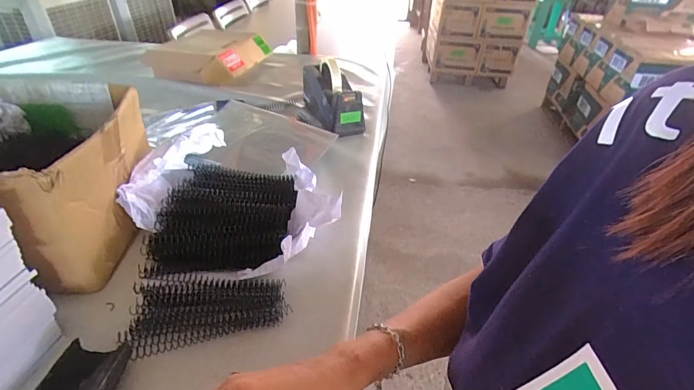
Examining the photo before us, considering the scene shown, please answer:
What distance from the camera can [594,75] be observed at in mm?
1772

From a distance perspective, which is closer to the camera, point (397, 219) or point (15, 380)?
point (15, 380)

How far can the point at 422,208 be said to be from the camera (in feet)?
5.761

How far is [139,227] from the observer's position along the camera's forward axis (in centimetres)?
45.8

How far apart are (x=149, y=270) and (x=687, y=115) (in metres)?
0.477

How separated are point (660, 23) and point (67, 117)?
88.63 inches

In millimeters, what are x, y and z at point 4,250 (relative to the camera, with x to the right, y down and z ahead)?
(-280, 46, 298)

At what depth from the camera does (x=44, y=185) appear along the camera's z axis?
0.332 metres

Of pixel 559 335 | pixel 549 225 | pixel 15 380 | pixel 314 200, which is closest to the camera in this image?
pixel 559 335

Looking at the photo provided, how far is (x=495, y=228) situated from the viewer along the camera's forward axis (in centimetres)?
164.8

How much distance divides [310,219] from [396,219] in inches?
49.68

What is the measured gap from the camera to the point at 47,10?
132.7 centimetres

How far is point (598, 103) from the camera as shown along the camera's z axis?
5.835 feet

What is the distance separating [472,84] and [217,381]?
2.579m

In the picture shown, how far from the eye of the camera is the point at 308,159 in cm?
65.0

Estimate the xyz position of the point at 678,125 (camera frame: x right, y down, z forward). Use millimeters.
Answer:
(172, -36, 189)

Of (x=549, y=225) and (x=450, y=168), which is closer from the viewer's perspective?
(x=549, y=225)

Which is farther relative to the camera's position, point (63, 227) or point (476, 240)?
point (476, 240)

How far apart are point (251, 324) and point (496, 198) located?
1.678 metres

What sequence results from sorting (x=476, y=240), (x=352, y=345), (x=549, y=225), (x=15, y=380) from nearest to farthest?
1. (x=549, y=225)
2. (x=352, y=345)
3. (x=15, y=380)
4. (x=476, y=240)

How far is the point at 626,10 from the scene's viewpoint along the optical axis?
5.646ft

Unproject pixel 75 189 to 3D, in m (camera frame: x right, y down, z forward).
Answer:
(-0.273, -0.005, 0.366)
